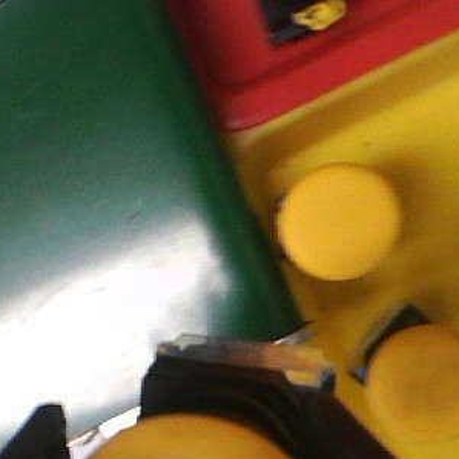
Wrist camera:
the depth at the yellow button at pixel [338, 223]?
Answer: The camera is separated from the yellow button at pixel [338, 223] by 0.243 m.
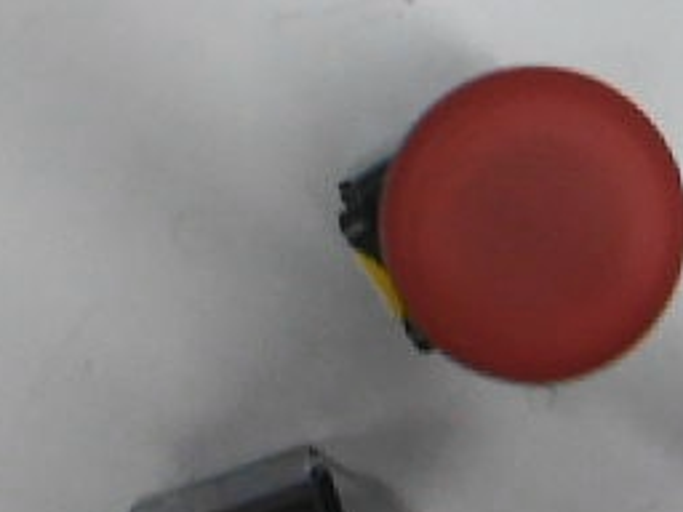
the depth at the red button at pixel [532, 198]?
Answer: The camera is separated from the red button at pixel [532, 198] by 0.162 m.
